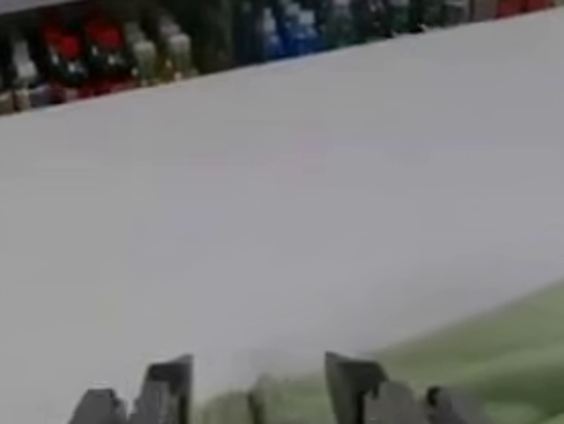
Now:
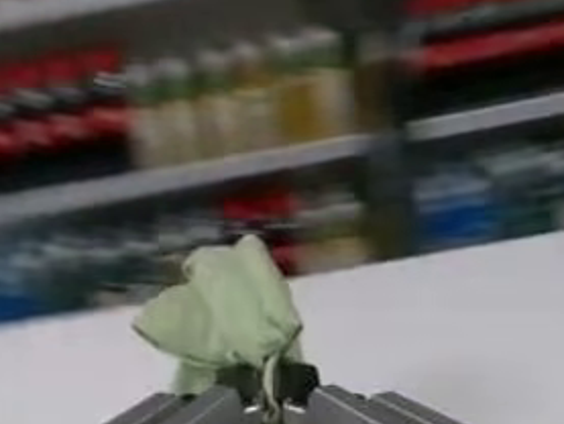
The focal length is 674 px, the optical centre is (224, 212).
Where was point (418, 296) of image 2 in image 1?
[302, 97]
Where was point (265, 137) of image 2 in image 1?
out of view
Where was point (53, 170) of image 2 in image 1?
out of view
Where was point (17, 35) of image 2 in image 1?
out of view
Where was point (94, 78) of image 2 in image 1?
out of view
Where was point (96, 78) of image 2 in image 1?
out of view
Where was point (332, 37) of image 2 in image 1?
out of view
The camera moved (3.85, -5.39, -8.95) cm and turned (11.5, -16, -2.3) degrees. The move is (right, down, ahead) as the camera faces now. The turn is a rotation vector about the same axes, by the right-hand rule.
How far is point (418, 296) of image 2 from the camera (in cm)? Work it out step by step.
Same point in image 1: (302, 97)
Lens distortion: small
With the camera's turn undone = (302, 97) rotated by (-11.5, 16, 2.3) degrees = (505, 238)
Parallax in x = 505 - 418 = 87 px
Pixels from centre = 505 - 224 = 281 px
Depth = (focal length × move right - pixels from centre × move ahead) / parallax = (674 × 3.85 - 281 × (-8.95)) / 87 = (2594.9 - (-2514.95)) / 87 = 5109.85 / 87 = 58.7 cm
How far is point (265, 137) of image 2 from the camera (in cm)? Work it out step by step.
Same point in image 1: out of view, so can't triangulate
Depth ≈ 134.3 cm
